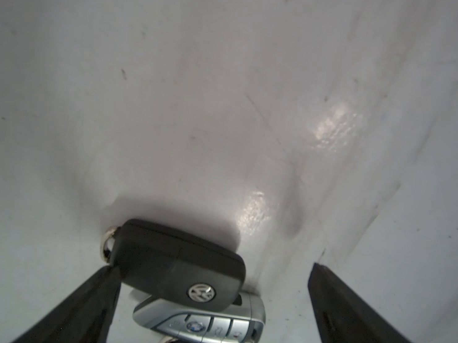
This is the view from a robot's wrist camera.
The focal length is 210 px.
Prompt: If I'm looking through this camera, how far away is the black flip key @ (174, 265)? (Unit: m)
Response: 0.095 meters

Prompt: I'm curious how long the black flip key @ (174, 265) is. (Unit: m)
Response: 0.061 meters

